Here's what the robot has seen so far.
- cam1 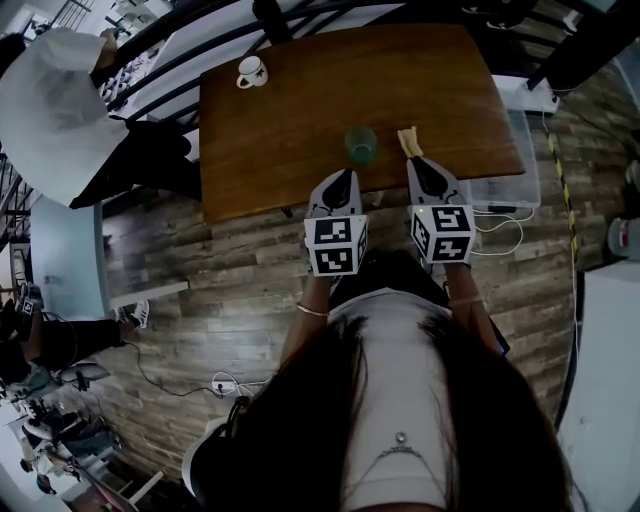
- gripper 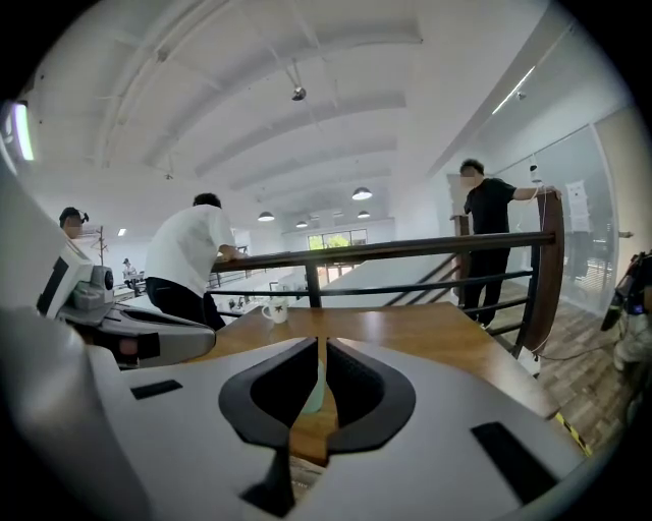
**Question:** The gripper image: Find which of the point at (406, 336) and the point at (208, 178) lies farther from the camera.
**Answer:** The point at (208, 178).

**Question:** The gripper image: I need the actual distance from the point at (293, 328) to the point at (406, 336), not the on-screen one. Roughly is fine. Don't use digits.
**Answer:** Forty-one centimetres.

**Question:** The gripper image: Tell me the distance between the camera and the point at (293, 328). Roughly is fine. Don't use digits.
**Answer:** Fifty-seven centimetres.

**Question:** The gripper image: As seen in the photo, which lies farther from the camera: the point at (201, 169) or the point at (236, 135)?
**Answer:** The point at (201, 169).

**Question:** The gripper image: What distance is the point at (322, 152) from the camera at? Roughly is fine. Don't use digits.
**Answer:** Three hundred twenty-four centimetres.

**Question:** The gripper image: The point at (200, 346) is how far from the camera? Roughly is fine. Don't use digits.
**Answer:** Nine centimetres.

